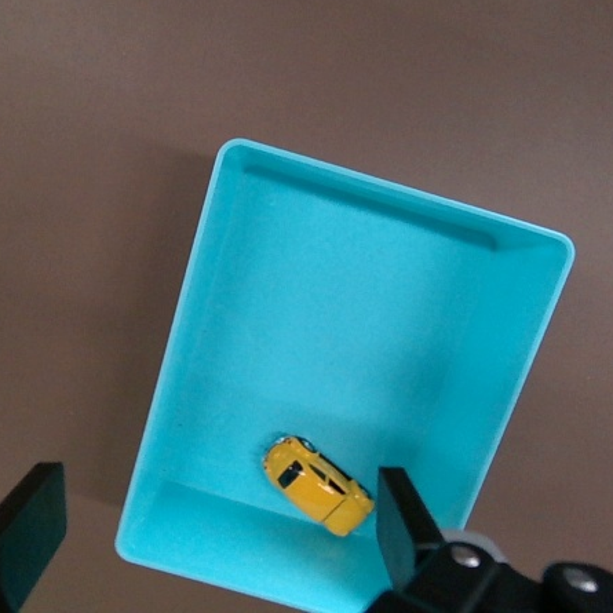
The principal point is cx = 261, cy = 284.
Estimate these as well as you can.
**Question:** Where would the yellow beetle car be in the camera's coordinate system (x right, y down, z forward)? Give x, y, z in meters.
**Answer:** (0.053, 0.177, 0.454)

